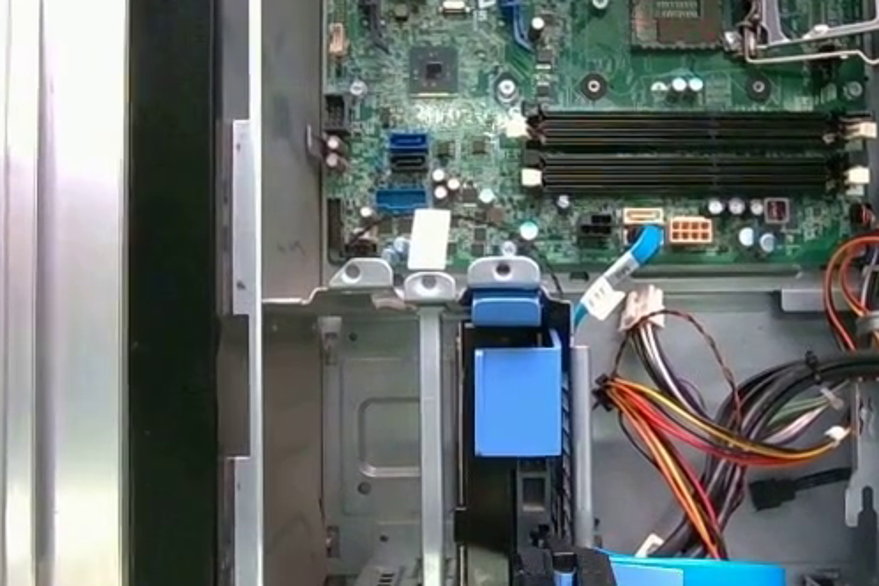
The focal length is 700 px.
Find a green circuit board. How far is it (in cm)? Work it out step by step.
Pixel: (443, 71)
Edges: (325, 74), (863, 74)
Size in the image = 863 − 325 = 538 px
Actual size ≈ 24.4 cm
Depth = focal length × actual size / size in the image = 700 × 24.4 / 538 = 31.7 cm
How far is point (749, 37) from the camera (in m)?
0.314
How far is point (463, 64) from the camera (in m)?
0.313
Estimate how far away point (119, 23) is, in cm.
32.7
